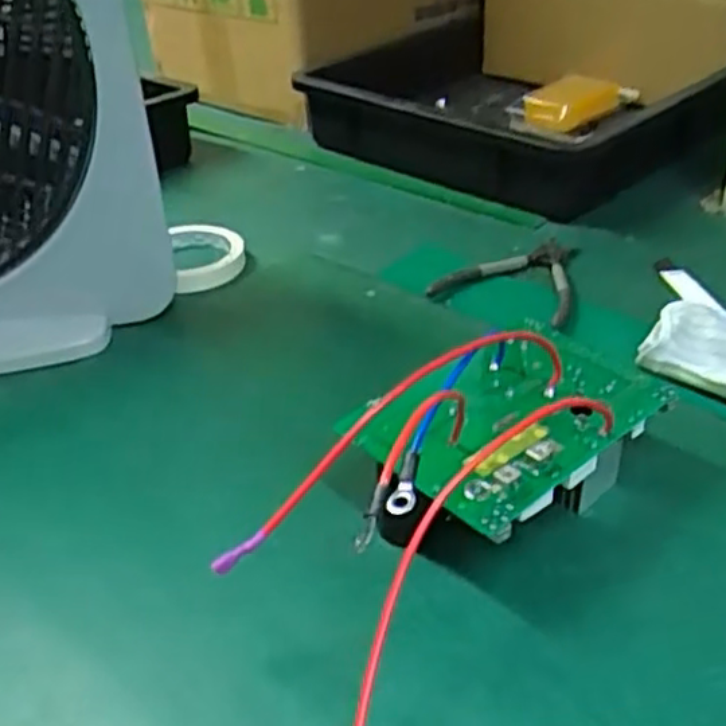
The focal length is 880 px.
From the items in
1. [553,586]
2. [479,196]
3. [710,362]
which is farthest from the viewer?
[479,196]

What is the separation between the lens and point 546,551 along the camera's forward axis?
455mm

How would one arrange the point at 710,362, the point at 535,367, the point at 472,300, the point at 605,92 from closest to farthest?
the point at 535,367 < the point at 710,362 < the point at 472,300 < the point at 605,92

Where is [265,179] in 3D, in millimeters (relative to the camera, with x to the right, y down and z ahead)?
(-99, -186, 890)

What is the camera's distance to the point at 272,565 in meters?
0.45

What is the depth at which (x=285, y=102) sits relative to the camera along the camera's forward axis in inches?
39.94

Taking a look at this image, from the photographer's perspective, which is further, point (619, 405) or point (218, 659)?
point (619, 405)

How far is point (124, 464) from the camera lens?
0.52 metres

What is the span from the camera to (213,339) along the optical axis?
0.65m

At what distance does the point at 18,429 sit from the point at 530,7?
760 millimetres

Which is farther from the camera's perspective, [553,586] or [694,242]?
[694,242]

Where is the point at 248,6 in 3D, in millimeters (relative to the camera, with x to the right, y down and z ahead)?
(-124, -385, 951)

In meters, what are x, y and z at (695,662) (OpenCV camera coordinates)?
(0.148, 0.133, 0.389)

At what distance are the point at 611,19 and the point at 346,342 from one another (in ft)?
1.90

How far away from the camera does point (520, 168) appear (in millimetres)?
792

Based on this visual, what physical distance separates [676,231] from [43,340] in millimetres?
527

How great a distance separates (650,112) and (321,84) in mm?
320

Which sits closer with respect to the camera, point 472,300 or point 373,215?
point 472,300

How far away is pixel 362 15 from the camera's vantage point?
1.01m

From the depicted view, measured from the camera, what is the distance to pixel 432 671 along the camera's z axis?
39.8 centimetres

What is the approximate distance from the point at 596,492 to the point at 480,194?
42.5cm

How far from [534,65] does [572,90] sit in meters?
0.10

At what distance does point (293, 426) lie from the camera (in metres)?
0.54
